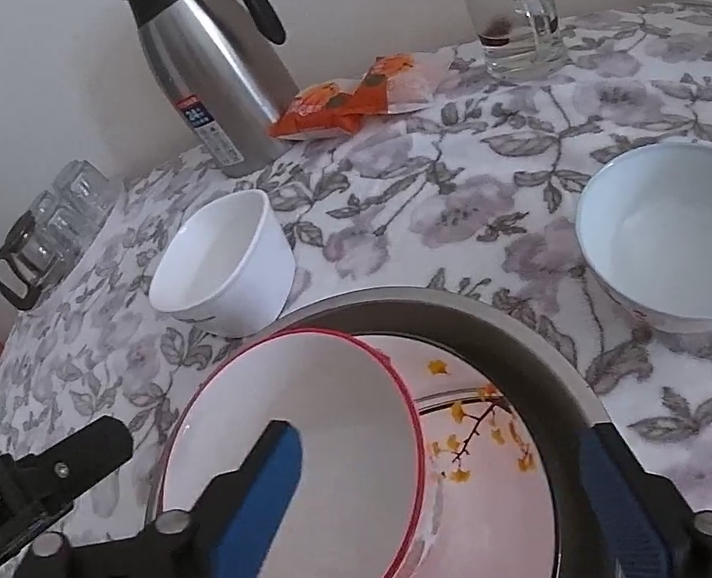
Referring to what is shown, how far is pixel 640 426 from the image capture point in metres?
0.186

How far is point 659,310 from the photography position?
0.162 meters

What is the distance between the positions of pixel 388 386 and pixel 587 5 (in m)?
0.531

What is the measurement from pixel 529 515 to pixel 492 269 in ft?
0.551

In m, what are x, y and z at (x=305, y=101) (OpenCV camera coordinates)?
(-0.058, -0.193, 0.464)

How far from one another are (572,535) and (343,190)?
33.4 cm

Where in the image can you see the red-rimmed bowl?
(358,476)

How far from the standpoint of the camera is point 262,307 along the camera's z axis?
33.5cm

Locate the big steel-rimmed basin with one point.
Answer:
(529, 343)

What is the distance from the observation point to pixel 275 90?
0.474 meters

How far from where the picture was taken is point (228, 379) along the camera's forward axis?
0.627 ft

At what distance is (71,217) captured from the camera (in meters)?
0.608

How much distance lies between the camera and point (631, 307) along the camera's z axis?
17.7cm

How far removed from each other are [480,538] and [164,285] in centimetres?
29.8

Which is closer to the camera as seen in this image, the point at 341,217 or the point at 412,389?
the point at 412,389

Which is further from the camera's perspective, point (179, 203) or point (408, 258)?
point (179, 203)

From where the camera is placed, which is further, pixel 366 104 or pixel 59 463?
pixel 366 104

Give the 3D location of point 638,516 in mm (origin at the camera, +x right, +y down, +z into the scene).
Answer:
(48, 41, 65)

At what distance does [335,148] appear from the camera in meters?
0.454

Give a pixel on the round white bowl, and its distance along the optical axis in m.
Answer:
(690, 236), 0.204 m
